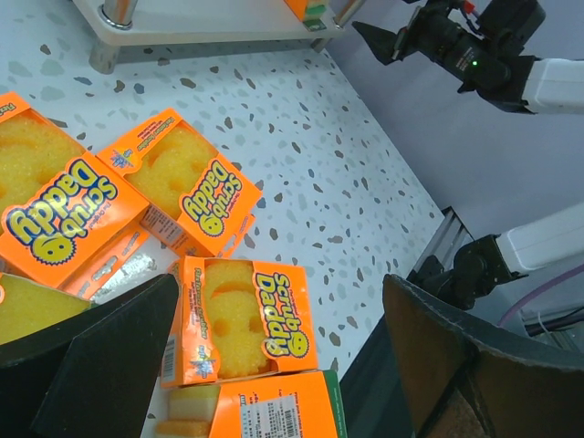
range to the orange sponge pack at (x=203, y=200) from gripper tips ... 21.4 cm
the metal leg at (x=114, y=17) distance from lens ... 33.0 cm
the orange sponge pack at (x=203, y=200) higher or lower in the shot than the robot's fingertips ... higher
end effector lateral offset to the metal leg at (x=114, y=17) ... left: 16.2 cm
